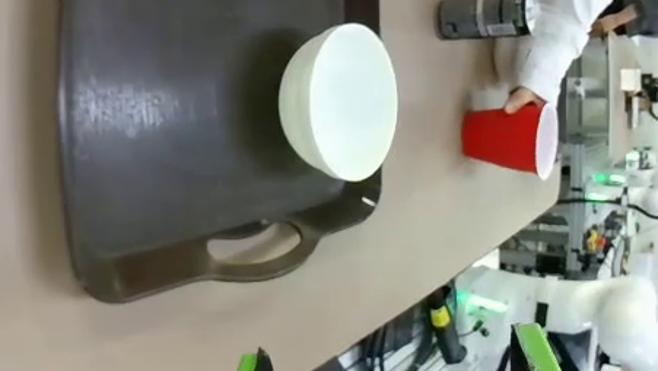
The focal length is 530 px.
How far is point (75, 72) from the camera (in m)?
0.248
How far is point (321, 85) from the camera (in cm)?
33.9
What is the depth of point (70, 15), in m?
0.240
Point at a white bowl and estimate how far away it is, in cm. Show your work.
Pixel: (339, 100)
Edges: (338, 27), (338, 177)
Apparent span = 177 - 27 = 150 px
True span: about 10.3 cm
Distance = focal length * true span / apparent span = 530 * 10.3 / 150 = 36.4 cm
